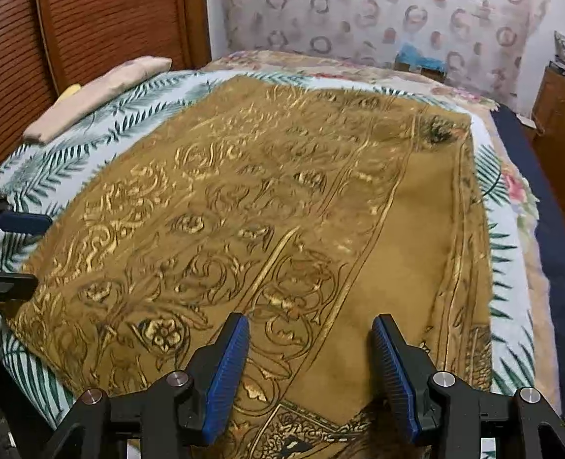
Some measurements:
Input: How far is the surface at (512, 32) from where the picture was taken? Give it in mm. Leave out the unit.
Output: 1213
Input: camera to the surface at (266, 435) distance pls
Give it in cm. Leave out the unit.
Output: 10.3
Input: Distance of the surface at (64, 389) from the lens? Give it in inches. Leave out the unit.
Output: 5.2
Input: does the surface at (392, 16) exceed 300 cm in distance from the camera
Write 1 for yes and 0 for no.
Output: 0
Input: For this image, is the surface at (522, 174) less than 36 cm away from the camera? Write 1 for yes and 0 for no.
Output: 0
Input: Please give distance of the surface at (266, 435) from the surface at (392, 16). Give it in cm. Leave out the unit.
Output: 214.2
